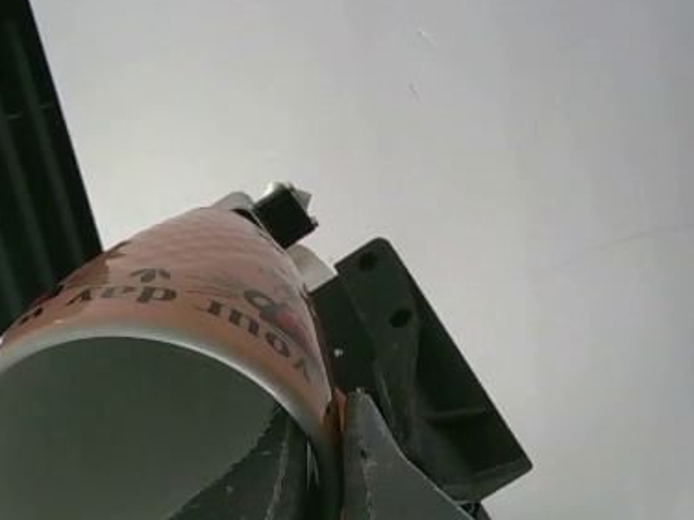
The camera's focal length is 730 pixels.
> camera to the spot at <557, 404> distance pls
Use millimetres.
706 millimetres
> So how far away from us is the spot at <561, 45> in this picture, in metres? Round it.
0.61 metres
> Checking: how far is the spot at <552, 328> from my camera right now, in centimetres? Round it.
69 centimetres
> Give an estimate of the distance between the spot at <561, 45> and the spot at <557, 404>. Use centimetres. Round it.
34 centimetres
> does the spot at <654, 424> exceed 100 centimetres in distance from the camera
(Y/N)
N
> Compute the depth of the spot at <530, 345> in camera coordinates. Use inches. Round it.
27 inches
